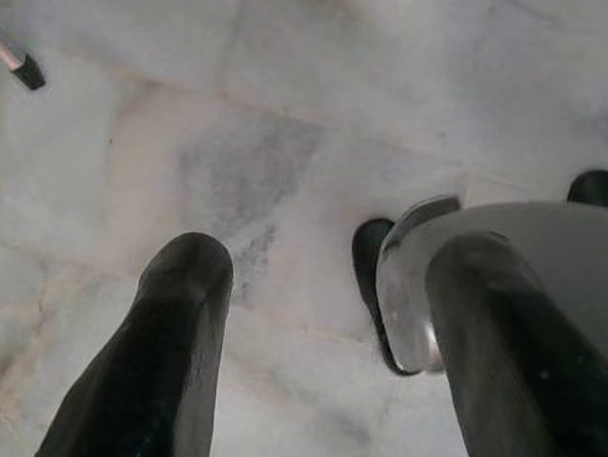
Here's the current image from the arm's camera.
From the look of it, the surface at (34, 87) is 58.2 centimetres from the camera.
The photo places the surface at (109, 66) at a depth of 58.0 centimetres.
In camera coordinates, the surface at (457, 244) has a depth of 9.8 centimetres.
